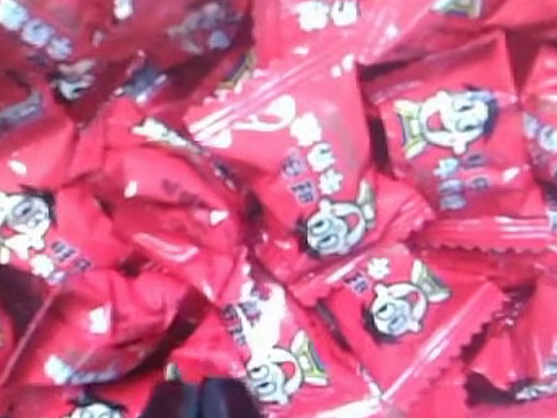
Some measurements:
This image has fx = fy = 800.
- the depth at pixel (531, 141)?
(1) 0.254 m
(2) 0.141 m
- 2
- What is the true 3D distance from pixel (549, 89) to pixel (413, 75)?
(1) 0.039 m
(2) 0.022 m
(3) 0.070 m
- 2
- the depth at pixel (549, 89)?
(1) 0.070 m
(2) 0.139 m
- 2
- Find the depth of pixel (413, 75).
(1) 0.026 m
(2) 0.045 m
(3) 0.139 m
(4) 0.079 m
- 3
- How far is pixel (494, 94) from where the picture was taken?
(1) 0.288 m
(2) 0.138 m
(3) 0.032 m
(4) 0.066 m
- 2
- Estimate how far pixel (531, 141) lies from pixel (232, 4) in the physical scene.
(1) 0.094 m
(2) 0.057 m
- 2
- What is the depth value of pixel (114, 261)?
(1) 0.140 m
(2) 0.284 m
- 1
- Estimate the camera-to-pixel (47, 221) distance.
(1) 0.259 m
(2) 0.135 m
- 2
